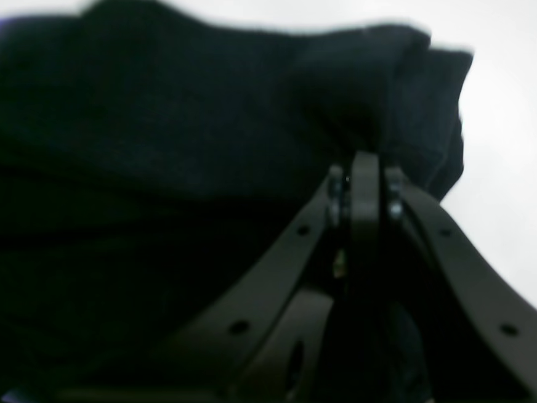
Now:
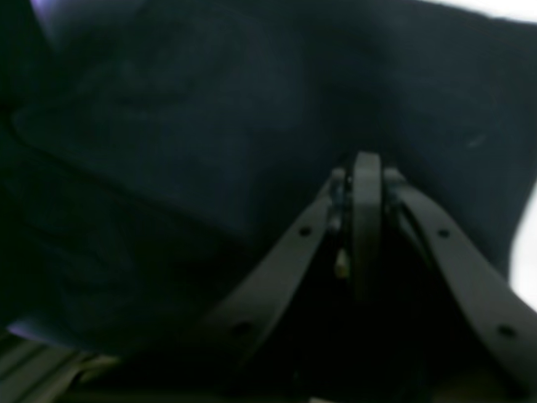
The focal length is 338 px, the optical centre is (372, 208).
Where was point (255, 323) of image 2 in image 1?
on the gripper
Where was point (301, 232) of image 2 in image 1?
on the gripper
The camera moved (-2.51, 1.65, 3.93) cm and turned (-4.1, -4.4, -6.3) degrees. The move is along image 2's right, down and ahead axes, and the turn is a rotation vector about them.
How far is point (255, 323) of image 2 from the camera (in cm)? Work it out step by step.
In image 1: it moves with the camera, so can't triangulate
Depth ≈ 5.8 cm
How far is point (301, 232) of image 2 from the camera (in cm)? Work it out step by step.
In image 1: it moves with the camera, so can't triangulate
Depth ≈ 8.7 cm
